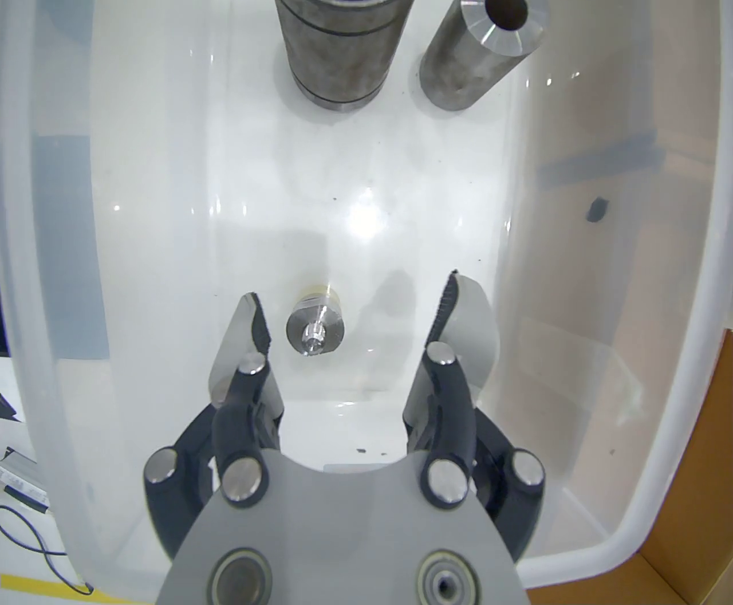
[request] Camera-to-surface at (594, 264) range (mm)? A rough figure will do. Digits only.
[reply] 111
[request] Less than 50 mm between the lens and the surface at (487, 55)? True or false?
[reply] false
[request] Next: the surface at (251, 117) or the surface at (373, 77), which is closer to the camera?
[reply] surface at (373, 77)
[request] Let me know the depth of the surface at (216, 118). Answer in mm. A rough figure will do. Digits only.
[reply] 137
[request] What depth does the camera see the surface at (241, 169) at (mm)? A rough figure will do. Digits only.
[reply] 143
